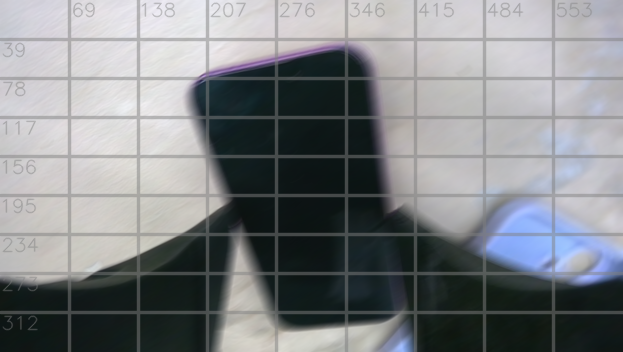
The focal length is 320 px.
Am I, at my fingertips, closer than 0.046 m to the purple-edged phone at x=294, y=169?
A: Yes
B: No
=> A
